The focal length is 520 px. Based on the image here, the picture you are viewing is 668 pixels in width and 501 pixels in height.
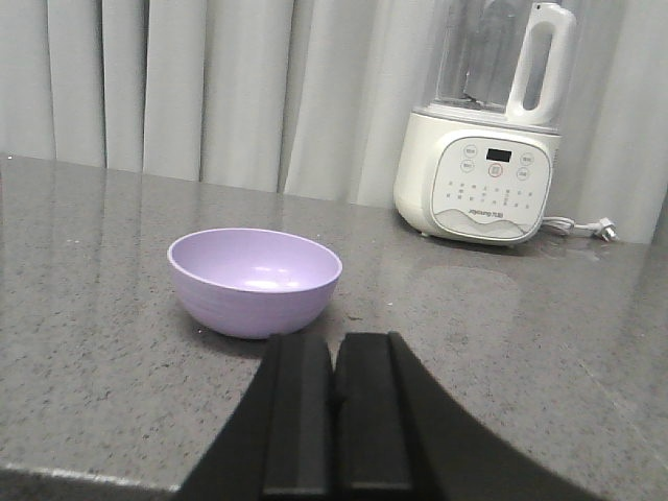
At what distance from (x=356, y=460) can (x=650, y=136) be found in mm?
952

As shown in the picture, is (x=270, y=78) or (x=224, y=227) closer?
(x=224, y=227)

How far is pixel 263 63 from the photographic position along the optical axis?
0.817 metres

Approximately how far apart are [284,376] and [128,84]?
0.834 m

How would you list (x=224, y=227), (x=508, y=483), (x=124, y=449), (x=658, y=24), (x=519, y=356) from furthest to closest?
(x=658, y=24)
(x=224, y=227)
(x=519, y=356)
(x=124, y=449)
(x=508, y=483)

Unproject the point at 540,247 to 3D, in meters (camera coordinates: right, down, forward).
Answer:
(0.309, 0.021, 0.768)

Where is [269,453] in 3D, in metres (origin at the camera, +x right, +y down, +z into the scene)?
(-0.009, 0.032, 0.075)

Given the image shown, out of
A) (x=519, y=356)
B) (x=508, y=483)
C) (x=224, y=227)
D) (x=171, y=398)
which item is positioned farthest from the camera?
(x=224, y=227)

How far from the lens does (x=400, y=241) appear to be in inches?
27.47

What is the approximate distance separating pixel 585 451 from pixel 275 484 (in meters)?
0.321

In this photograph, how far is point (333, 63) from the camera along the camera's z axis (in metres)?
0.819

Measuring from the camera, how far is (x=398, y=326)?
17.83 inches

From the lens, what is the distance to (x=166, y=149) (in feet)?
2.803

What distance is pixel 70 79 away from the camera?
0.821 meters

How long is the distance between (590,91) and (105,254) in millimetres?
767

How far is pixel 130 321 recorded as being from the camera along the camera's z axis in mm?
398

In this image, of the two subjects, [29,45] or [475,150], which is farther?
[29,45]

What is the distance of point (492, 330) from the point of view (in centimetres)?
47.3

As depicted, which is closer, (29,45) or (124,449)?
(124,449)

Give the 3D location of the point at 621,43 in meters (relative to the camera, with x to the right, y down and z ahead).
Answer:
(0.462, -0.304, 0.828)

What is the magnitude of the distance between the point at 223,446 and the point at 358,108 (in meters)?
0.813

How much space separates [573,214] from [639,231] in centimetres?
11.5

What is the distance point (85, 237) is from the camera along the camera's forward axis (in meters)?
0.553
